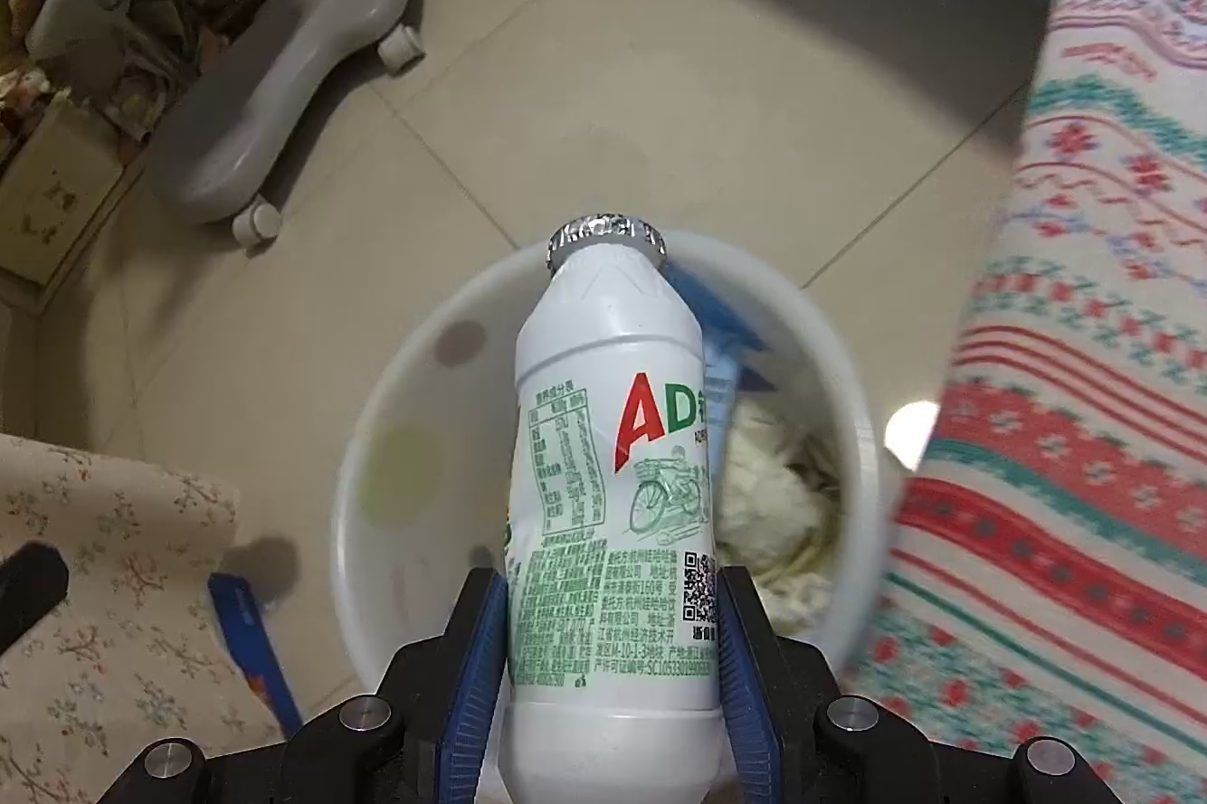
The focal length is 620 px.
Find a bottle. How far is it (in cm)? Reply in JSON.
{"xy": [610, 724], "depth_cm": 8.7}
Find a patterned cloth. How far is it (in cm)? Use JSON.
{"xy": [1107, 573], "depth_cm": 10.6}
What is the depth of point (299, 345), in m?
0.683
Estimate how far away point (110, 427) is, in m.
0.814
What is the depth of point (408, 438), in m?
0.211
